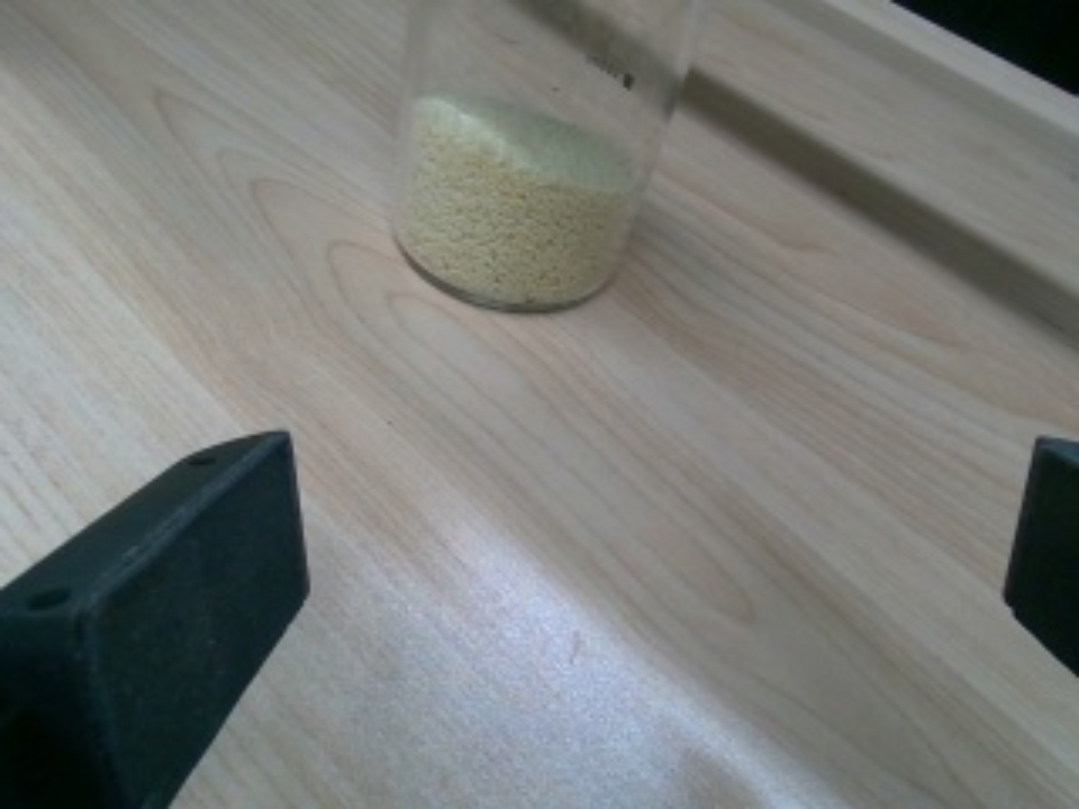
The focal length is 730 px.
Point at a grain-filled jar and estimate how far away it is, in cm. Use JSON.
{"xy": [544, 75], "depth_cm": 13.3}
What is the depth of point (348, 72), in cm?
22.7
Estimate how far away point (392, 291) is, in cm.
16.6
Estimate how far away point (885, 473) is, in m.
0.167
